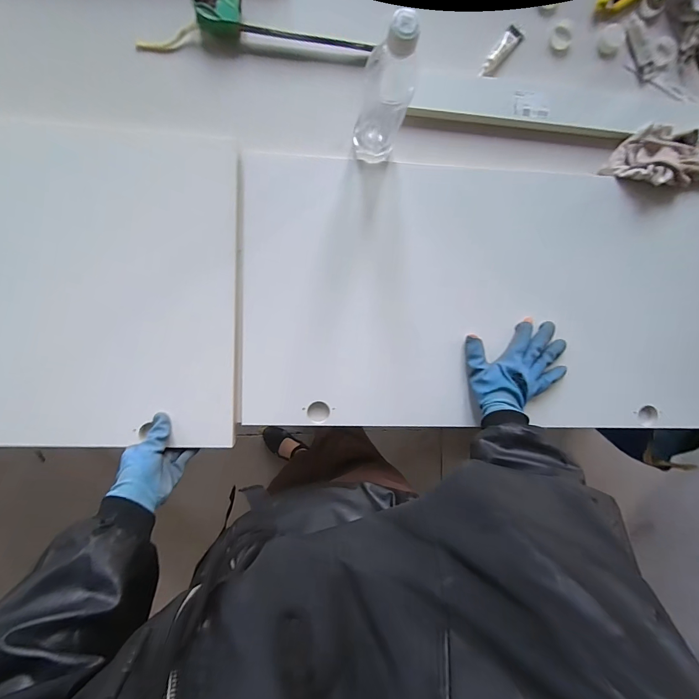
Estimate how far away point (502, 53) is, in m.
0.532
